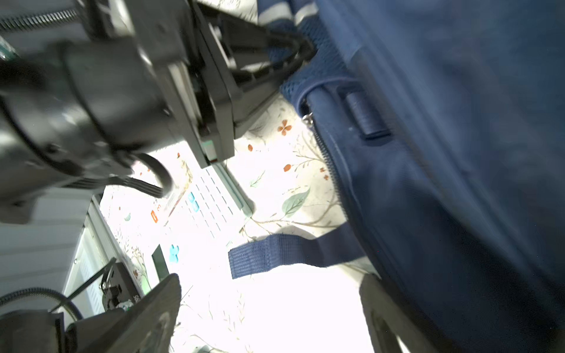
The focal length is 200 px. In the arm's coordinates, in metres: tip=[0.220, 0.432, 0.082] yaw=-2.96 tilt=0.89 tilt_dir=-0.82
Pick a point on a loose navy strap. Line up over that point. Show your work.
Loose navy strap: at (290, 254)
Going straight down, the gripper lands at: (317, 264)
Error right in the image ≈ -0.018 m
Error up in the image ≈ 0.006 m
Image right, in the arm's axes = (cos(yaw), sin(yaw)) = (cos(-2.96), sin(-2.96)) = (-0.984, -0.181)
Image up, in the arm's axes = (-sin(yaw), cos(yaw)) = (0.181, -0.984)
Move = error right · image right + error up · image up = -0.018 · (-0.984, -0.181) + 0.006 · (0.181, -0.984) = (0.019, -0.003) m
Goal = tip + move = (0.220, 0.432) + (0.019, -0.003) = (0.239, 0.429) m
Length of the move = √(0.019² + (-0.003)²) = 0.019 m
Already lined up (within 0.02 m)? 0.019 < 0.02, so yes
